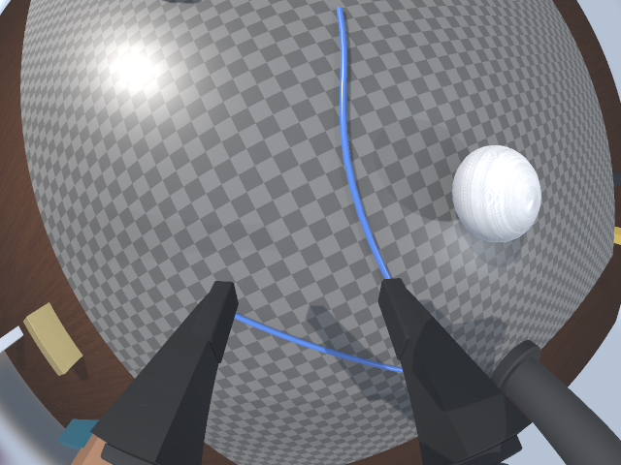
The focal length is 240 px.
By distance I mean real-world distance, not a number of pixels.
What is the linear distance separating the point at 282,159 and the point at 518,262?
243 mm

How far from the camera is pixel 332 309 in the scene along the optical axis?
0.176m

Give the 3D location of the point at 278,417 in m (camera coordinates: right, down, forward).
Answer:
(-0.032, 0.189, 0.200)

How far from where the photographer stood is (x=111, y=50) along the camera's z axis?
12.0 centimetres

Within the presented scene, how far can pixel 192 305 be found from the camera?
16.9 cm

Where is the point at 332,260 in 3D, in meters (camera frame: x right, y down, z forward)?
(0.015, 0.019, 0.168)

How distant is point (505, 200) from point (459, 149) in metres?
0.070

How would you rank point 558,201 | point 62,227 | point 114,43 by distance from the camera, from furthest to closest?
1. point 558,201
2. point 62,227
3. point 114,43

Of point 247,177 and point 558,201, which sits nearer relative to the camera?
point 247,177

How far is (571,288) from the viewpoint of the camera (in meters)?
0.206

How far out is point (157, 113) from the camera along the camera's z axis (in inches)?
5.46

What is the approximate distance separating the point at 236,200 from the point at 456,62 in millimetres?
209

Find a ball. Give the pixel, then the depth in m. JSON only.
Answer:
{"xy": [496, 194], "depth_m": 0.109}

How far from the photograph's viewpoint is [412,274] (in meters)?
0.175

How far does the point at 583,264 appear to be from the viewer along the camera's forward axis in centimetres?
20.1

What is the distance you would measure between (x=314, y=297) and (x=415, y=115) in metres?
0.152

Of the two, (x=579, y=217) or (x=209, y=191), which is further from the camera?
(x=579, y=217)

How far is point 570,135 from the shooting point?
0.160 meters
